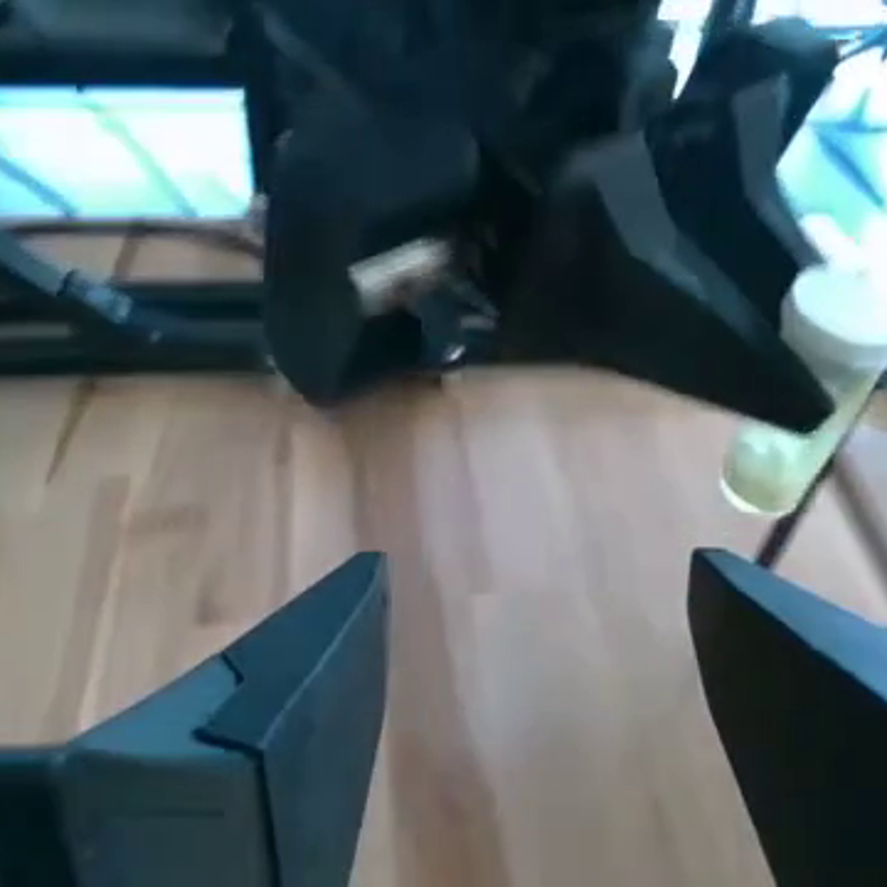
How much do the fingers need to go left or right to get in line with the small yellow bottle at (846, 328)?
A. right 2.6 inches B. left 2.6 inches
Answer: A
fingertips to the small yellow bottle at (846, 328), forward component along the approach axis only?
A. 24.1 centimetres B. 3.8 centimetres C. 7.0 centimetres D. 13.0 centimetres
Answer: C
